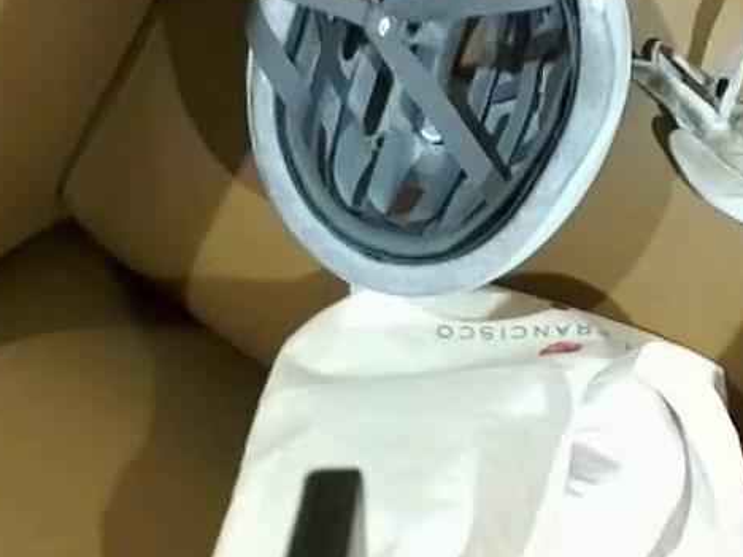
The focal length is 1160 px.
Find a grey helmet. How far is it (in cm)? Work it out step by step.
Pixel: (442, 10)
Opposite edges: (250, 64), (627, 64)
Size in pixels = 627 - 250 = 377 px
Real size ≈ 21.0 cm
Depth = focal length * real size / size in pixels = 1160 * 21.0 / 377 = 64.6 cm
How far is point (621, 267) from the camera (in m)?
0.807
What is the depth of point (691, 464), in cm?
75.2
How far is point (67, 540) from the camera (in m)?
0.714
